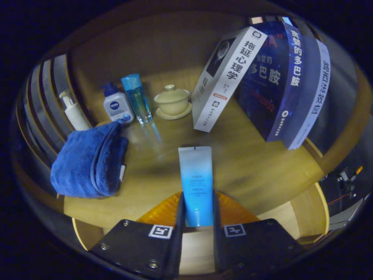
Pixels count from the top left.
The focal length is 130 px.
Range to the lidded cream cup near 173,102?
Approx. 0.247 meters.
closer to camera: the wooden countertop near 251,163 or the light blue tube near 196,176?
The light blue tube.
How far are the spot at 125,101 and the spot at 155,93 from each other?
Approx. 0.091 meters.
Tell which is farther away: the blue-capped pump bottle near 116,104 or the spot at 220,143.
The blue-capped pump bottle near 116,104.
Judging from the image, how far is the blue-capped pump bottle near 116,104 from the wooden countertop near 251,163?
Approx. 0.316 meters.
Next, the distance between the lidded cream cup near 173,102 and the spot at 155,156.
Approx. 0.128 meters.
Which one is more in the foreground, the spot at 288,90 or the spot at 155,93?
The spot at 288,90.
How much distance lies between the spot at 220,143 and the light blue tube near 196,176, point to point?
Approx. 0.104 meters.
